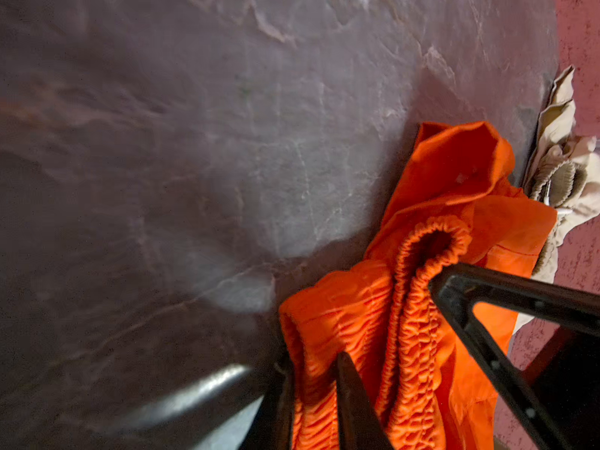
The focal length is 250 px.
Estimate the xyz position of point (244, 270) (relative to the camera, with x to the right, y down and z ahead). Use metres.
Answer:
(-0.017, 0.013, 0.079)

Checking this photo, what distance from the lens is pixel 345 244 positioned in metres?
0.107

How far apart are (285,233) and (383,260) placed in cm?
4.6

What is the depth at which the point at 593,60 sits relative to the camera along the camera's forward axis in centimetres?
31.7

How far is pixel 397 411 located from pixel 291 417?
0.167ft

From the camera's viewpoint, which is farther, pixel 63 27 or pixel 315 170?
pixel 315 170

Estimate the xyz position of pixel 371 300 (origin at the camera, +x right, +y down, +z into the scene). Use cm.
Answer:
(2.8, 2.7, 9.6)

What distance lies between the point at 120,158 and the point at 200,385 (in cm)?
6.2

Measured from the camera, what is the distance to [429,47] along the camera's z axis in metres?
0.119

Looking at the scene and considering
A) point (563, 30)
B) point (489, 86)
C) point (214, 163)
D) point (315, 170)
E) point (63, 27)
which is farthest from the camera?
point (563, 30)

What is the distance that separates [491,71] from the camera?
0.171 metres

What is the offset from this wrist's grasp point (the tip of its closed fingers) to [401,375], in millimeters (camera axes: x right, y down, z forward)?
(37, 9, 10)

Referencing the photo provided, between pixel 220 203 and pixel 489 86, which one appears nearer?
pixel 220 203

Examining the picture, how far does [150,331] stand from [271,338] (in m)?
0.039

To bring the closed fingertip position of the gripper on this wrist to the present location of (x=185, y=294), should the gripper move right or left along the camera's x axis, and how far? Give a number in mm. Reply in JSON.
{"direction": "left", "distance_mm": 36}

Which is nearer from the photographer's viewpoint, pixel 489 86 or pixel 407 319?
pixel 407 319

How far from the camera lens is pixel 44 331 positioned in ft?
0.176

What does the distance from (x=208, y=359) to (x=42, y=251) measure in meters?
0.047

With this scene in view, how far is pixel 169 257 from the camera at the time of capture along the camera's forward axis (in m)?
0.065

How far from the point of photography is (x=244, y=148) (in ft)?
0.235

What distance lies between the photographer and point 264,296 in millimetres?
86

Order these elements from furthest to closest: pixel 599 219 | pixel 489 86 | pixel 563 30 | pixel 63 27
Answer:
pixel 599 219
pixel 563 30
pixel 489 86
pixel 63 27

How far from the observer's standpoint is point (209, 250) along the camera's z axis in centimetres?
7.1

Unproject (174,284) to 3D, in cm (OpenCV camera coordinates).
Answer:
(-3.2, 1.4, 6.7)

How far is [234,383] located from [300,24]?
0.107m

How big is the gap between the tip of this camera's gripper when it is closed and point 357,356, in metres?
0.018

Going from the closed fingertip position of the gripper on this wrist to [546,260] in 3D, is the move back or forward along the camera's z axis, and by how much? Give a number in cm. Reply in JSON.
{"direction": "forward", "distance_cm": 19.5}
